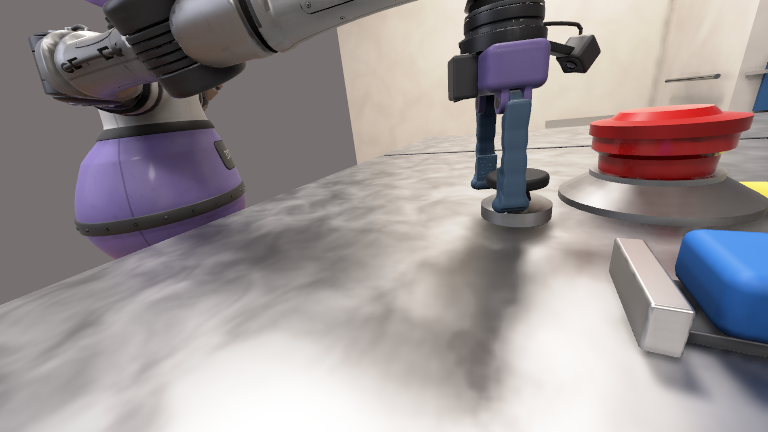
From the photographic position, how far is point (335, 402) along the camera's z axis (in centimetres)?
13.3

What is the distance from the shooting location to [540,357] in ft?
0.467

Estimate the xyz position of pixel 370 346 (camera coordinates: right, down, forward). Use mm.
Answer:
(-8, 76, 162)

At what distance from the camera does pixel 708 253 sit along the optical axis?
14.2 centimetres

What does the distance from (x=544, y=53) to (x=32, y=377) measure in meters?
0.403

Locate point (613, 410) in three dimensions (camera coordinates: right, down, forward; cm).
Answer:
(9.5, 8.0, 11.5)

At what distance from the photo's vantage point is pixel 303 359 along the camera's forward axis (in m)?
0.159

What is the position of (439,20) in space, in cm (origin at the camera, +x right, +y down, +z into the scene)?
(53.9, -189.7, 270.7)

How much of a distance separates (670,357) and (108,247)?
0.883 meters

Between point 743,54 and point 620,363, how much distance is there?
206.3 centimetres

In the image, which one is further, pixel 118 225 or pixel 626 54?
pixel 626 54

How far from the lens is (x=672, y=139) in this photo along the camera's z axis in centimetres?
25.3

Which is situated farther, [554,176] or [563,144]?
[563,144]

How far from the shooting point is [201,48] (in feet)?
0.853

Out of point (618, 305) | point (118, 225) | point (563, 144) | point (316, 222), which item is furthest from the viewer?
point (563, 144)

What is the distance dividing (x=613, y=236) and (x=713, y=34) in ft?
7.362

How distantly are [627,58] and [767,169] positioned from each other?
103.88 inches

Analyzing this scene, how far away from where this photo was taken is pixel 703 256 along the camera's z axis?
5.68 inches

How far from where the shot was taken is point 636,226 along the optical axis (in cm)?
25.9

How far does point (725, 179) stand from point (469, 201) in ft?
0.785

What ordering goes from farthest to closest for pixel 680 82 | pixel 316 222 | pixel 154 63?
1. pixel 680 82
2. pixel 316 222
3. pixel 154 63

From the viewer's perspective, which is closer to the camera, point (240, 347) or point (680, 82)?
point (240, 347)

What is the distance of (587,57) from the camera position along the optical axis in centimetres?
25.3
